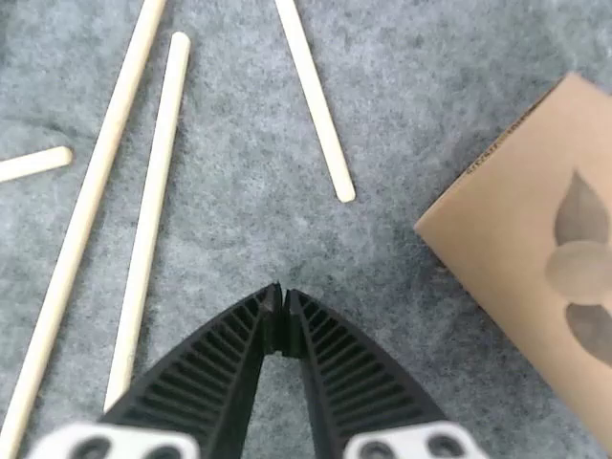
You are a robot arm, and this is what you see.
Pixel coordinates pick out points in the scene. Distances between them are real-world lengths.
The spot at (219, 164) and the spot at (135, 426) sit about 82 mm from each other.
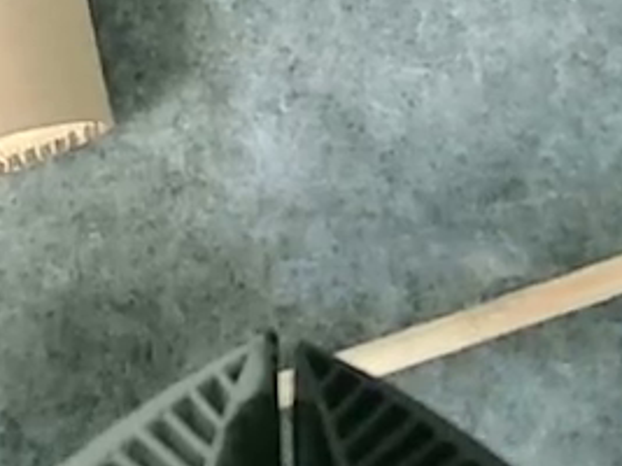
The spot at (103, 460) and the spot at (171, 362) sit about 54 mm from each other.
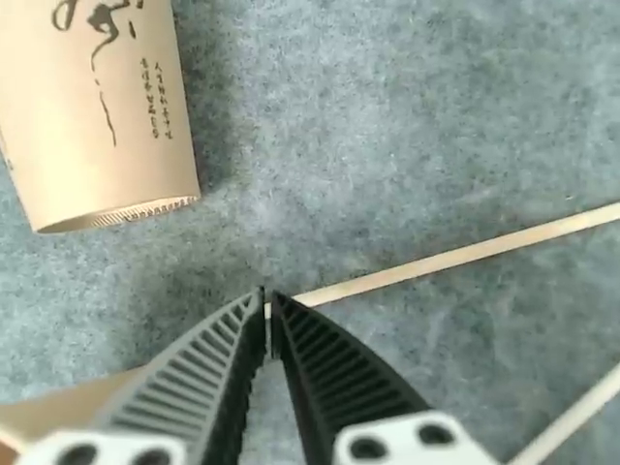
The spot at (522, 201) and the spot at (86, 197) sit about 133 mm from each other.
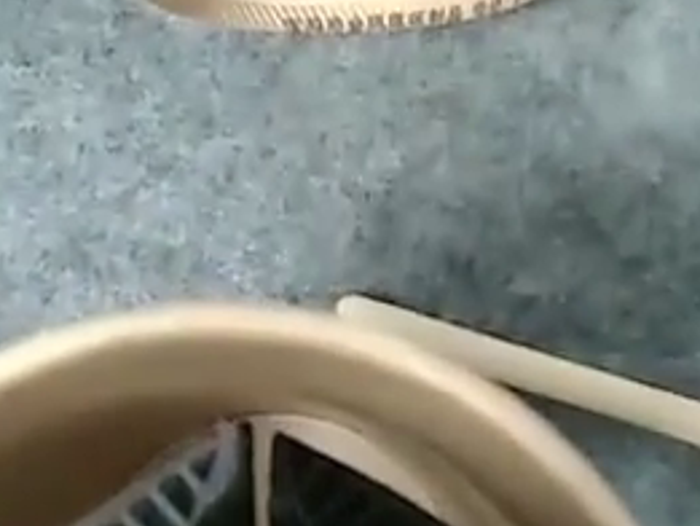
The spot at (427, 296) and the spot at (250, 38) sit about 44 mm from each other.
